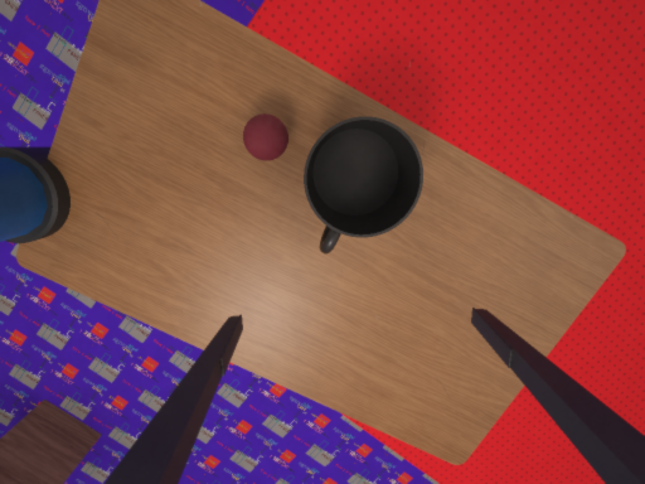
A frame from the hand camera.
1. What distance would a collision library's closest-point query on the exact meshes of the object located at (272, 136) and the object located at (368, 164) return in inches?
0.9
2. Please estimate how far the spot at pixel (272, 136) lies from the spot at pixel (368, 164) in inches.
3.6
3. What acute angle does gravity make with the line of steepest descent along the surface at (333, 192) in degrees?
90
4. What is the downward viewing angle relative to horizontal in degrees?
76
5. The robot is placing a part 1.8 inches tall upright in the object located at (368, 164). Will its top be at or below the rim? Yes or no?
yes
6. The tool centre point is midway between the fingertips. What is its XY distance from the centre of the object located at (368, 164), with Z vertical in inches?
1.4
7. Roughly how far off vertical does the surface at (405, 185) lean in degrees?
2
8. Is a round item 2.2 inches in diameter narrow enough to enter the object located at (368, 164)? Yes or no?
yes
